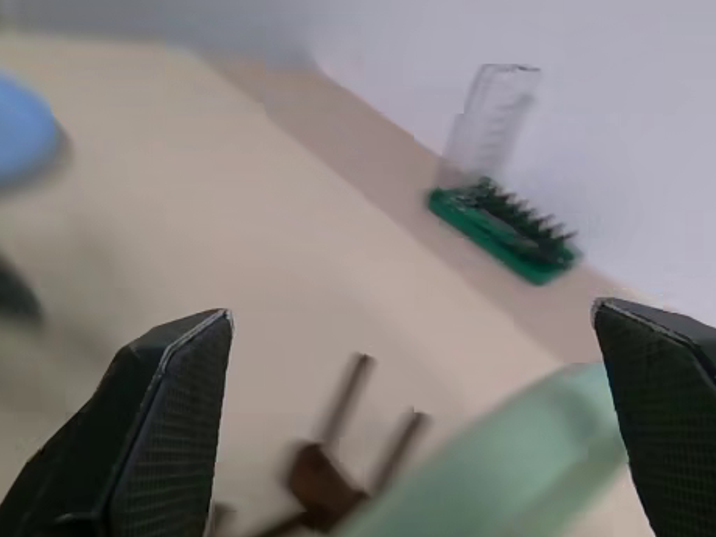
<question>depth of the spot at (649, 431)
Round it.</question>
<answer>Its depth is about 0.08 metres.</answer>
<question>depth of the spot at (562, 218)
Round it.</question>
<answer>Its depth is about 0.69 metres.</answer>
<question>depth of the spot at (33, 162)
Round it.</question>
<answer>Its depth is about 0.45 metres.</answer>
